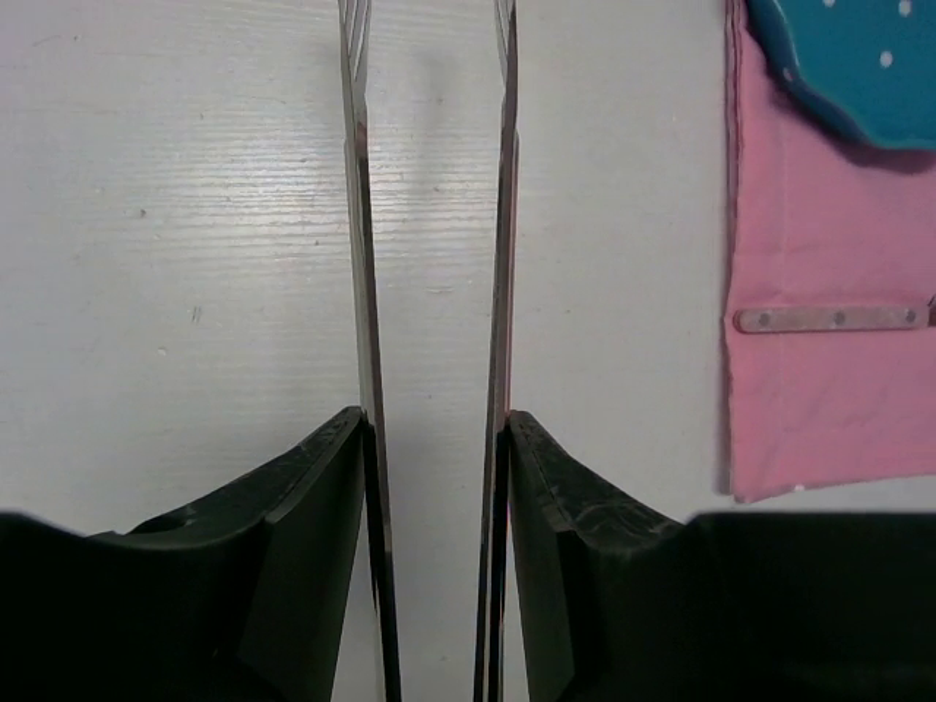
How far do I need to slide sideways to line up with the blue dotted plate near <856, 59>?
A: 0.20 m to the right
B: 0.20 m to the left
Answer: A
Measured only along the gripper's pointing direction, how far away from the fingertips is the blue dotted plate near <856, 59>?
A: 0.21 m
B: 0.35 m
Answer: A
